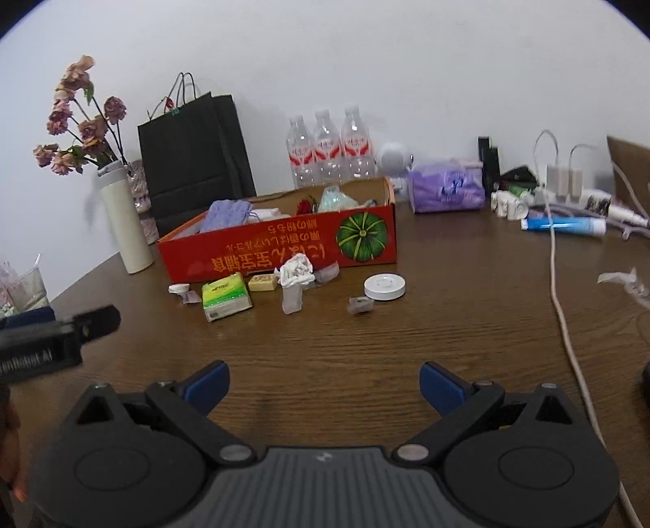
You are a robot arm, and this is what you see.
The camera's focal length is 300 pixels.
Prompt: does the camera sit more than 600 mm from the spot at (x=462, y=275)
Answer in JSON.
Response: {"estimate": false}

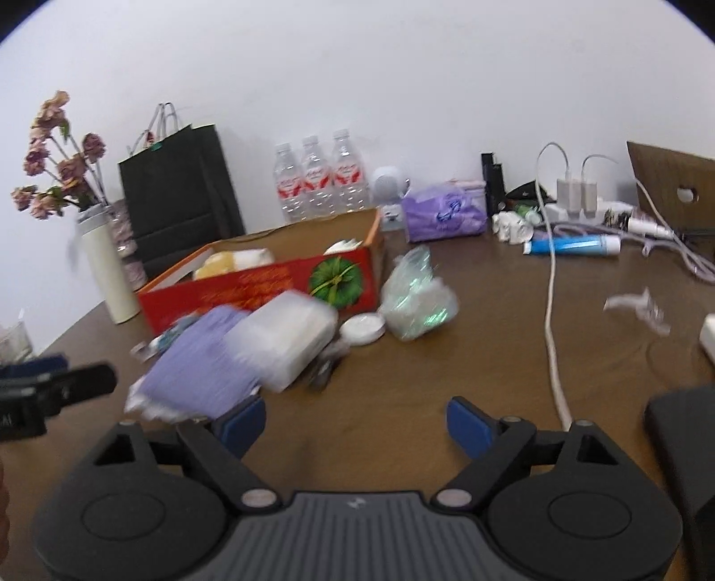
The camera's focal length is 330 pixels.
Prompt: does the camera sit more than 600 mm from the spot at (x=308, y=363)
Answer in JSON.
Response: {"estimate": false}

